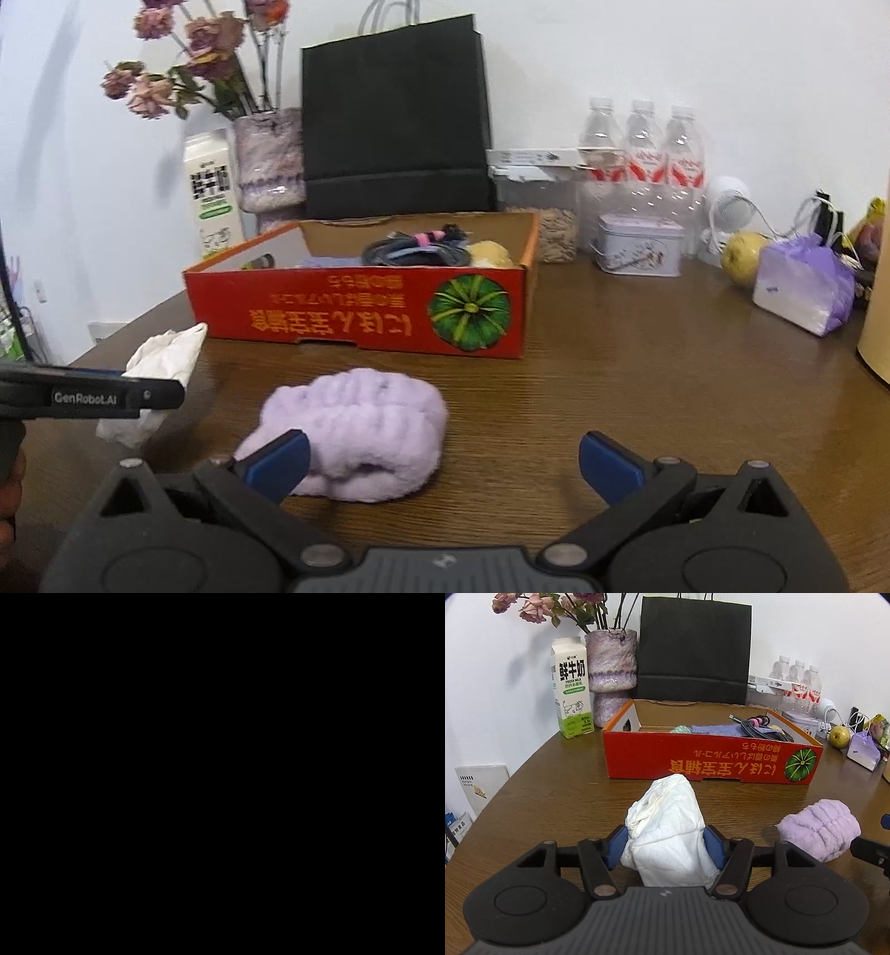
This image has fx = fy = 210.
The purple cloth at pixel (820, 829) appears at a camera distance of 144mm.
The estimated distance from the crumpled white cloth at pixel (664, 824) to the open red cardboard box at pixel (712, 762) is 149mm.
The distance from the camera to the milk carton at pixel (571, 688) comes out to 379mm.
From the viewpoint of this photo, the open red cardboard box at pixel (712, 762) is 267mm away.
Comparing the yellow-green fruit at pixel (839, 736) and the crumpled white cloth at pixel (664, 824), the more distant object is the yellow-green fruit.
